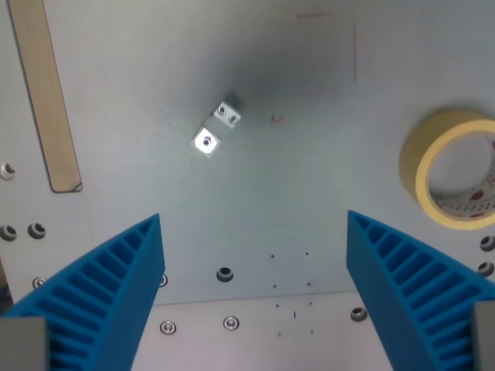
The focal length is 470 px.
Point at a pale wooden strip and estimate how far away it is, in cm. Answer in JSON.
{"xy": [48, 92], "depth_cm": 43.5}
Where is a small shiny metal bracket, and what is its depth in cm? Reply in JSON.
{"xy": [215, 129], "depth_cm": 42.7}
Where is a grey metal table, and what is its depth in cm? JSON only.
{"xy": [309, 169], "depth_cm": 46.5}
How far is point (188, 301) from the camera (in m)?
0.523
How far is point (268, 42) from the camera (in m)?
0.419
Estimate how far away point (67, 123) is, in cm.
44.7
